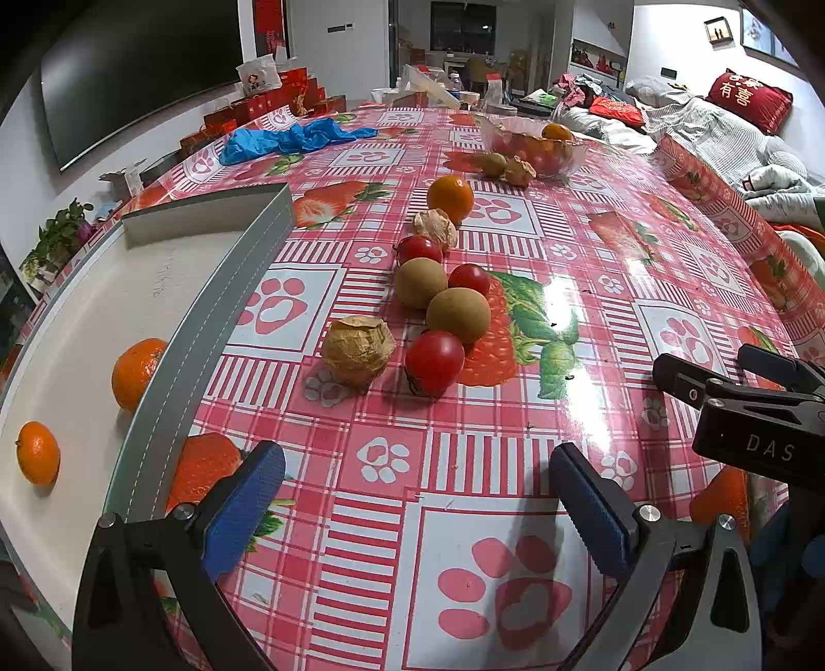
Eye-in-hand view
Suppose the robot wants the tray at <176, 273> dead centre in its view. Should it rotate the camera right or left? Left.
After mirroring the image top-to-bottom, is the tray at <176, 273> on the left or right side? Left.
